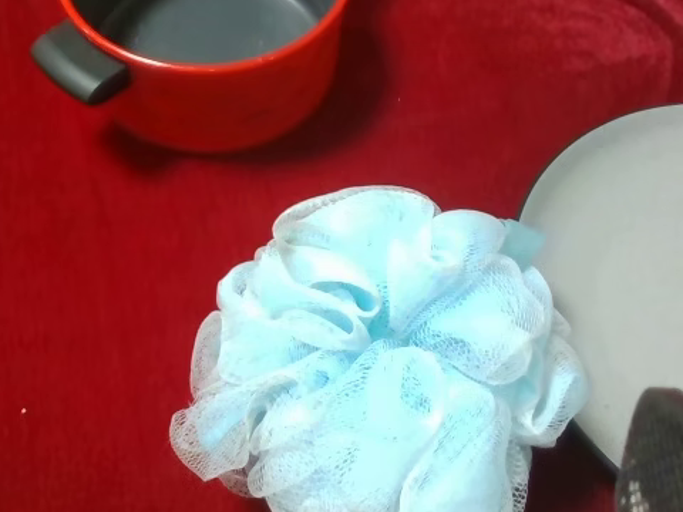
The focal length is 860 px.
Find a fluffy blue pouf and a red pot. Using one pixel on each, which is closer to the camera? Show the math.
Fluffy blue pouf: at (386, 376), depth ≈ 28.8 cm
Red pot: at (207, 20), depth ≈ 49.8 cm
Comparison: 28.8 < 49.8
Closer to the camera: fluffy blue pouf
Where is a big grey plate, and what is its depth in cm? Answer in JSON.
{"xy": [626, 253], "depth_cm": 41.0}
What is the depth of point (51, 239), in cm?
42.5
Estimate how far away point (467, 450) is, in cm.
28.2
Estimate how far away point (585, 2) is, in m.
0.51
